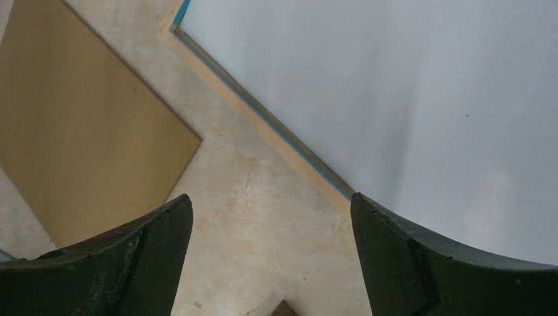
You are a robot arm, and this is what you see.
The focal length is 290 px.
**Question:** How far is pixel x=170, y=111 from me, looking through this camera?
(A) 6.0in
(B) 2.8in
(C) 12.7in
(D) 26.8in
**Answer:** (C) 12.7in

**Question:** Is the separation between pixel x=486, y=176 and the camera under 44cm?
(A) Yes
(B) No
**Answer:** (A) Yes

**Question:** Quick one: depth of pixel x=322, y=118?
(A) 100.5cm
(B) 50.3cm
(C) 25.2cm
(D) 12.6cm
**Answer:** (C) 25.2cm

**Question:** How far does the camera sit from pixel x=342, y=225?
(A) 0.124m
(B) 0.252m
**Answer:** (B) 0.252m

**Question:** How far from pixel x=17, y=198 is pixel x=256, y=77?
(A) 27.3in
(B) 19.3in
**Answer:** (B) 19.3in

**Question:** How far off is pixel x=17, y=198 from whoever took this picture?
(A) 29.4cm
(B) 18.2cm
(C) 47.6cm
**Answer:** (C) 47.6cm

